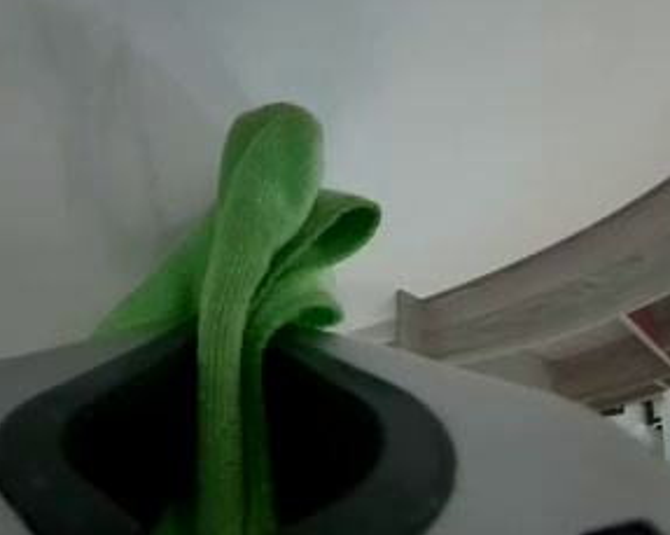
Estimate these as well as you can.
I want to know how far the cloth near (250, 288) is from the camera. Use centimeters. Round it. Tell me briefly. Measured from the camera, the cloth near (250, 288) is 10cm away.
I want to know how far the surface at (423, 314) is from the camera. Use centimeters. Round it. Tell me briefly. Measured from the camera, the surface at (423, 314) is 72cm away.
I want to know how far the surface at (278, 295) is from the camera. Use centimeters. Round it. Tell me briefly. Measured from the camera, the surface at (278, 295) is 11cm away.
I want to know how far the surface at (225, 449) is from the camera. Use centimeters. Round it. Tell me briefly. Measured from the camera, the surface at (225, 449) is 9cm away.
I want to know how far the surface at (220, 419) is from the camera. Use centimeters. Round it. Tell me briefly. Measured from the camera, the surface at (220, 419) is 9cm away.
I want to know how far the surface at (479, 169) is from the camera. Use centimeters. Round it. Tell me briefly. Measured from the camera, the surface at (479, 169) is 42cm away.
